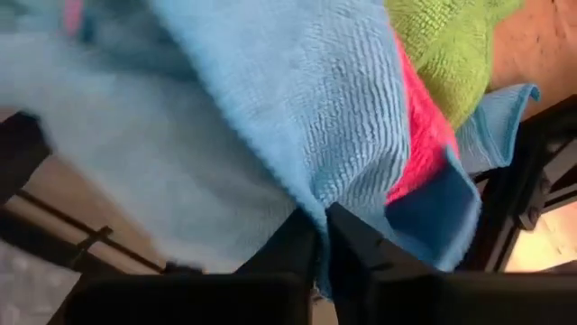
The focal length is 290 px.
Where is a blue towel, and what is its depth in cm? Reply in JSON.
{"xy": [488, 132], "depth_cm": 16.2}
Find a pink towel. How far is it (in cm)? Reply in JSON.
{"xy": [431, 130], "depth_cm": 11.5}
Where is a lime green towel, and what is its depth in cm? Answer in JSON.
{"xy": [444, 27], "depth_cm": 11.9}
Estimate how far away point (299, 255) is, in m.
0.065
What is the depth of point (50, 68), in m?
0.124
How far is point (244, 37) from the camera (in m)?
0.095
